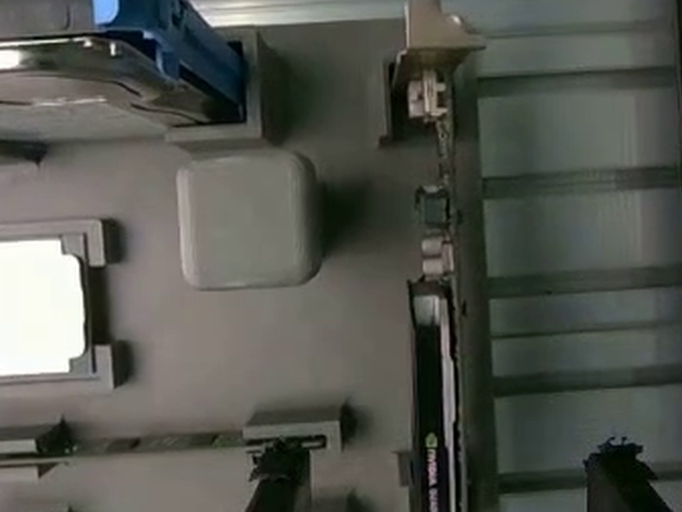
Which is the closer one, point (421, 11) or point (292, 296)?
point (421, 11)

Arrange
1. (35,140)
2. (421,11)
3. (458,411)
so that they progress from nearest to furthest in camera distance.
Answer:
(421,11) → (458,411) → (35,140)

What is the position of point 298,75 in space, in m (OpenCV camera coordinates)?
(-0.016, -0.070, 0.308)

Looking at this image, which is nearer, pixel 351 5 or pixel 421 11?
pixel 421 11

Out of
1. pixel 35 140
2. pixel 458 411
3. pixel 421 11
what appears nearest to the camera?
pixel 421 11

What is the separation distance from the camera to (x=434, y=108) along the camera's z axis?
0.753 ft

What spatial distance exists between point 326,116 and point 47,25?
155 mm

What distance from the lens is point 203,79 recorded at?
0.232 m

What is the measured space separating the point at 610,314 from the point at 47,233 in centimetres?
21.8

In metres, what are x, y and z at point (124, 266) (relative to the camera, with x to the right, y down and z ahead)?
(-0.083, 0.004, 0.316)

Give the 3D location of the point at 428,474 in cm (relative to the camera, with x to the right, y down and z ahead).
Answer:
(2.6, 6.6, 24.0)

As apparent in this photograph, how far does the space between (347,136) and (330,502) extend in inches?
5.57

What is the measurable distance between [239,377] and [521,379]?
0.365ft

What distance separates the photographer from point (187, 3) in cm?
19.7

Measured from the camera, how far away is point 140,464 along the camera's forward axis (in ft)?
1.048

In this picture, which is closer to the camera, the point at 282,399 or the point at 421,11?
the point at 421,11

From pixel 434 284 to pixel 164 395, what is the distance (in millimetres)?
132

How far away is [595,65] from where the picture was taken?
0.305 metres

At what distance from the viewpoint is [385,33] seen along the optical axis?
0.306m

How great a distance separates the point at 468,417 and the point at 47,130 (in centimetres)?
18.6

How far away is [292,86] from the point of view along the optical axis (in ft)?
1.012

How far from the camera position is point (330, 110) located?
1.011ft

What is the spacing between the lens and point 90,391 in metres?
0.309
